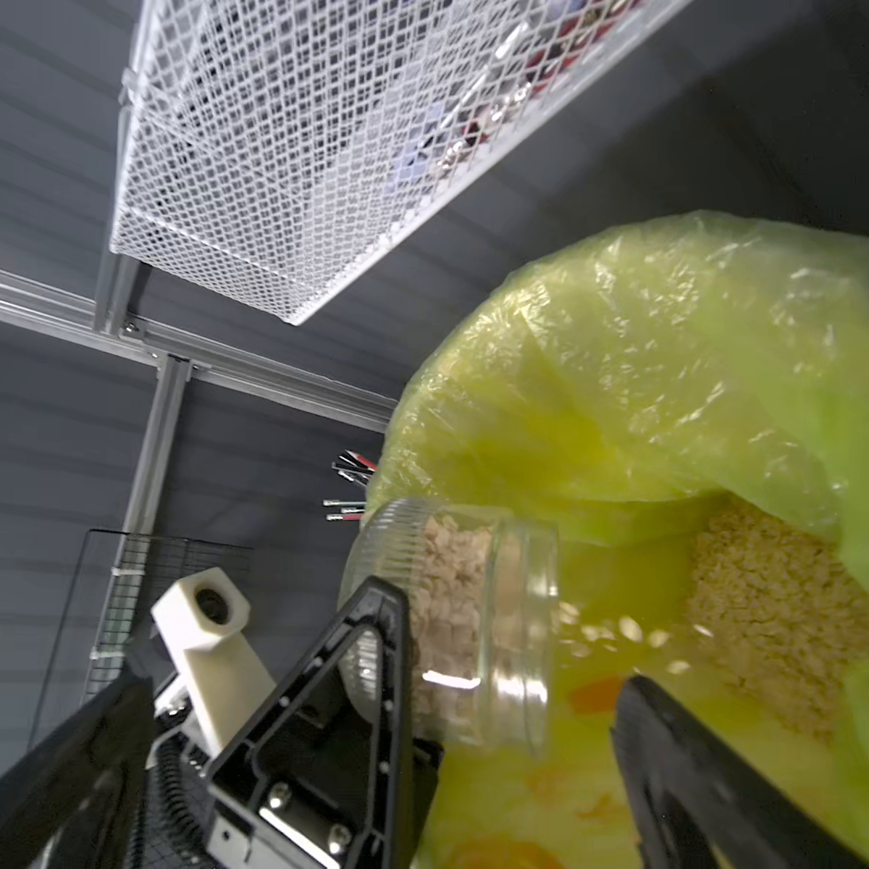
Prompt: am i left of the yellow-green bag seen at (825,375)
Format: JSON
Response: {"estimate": true}

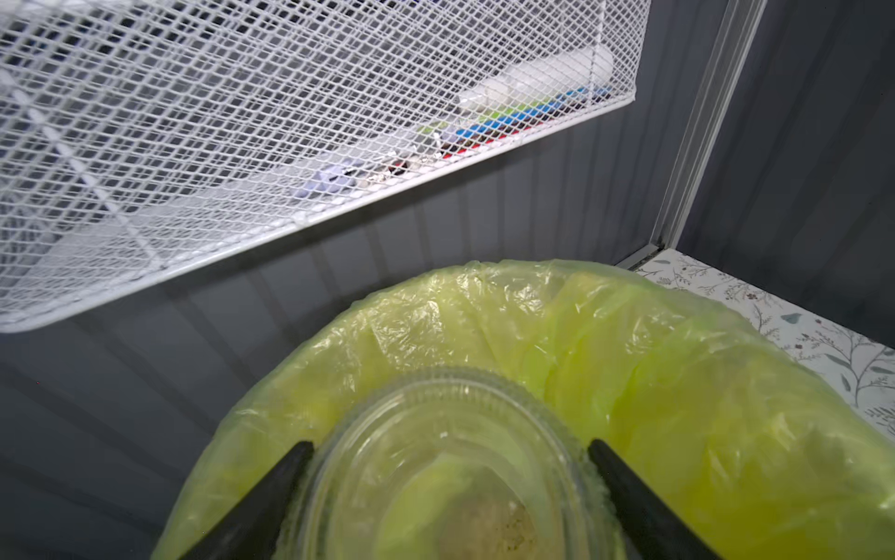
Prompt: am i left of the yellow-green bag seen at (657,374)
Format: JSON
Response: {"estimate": true}

